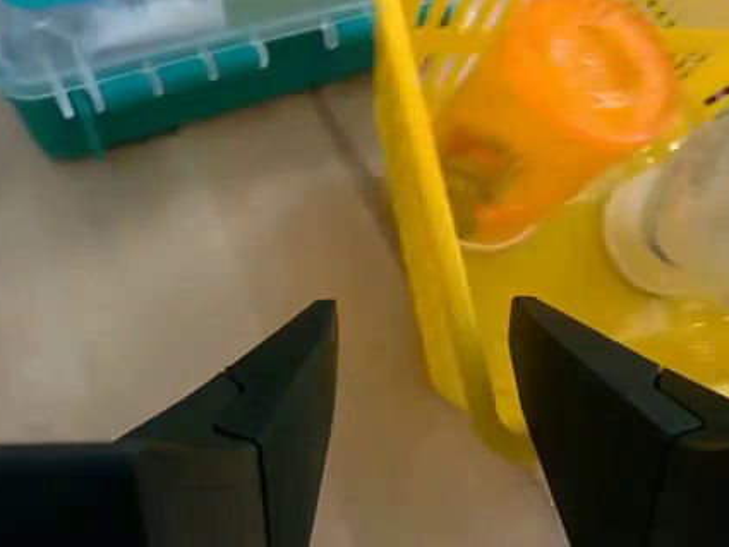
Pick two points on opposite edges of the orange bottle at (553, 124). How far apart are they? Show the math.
Actual span ≈ 4.1 cm
Opposite edges: (491, 36), (593, 181)
Apparent span = √((593 - 491)² + (181 - 36)²) = 177 px
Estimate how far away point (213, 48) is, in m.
0.148
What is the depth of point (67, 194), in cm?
15.7
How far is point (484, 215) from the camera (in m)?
0.153
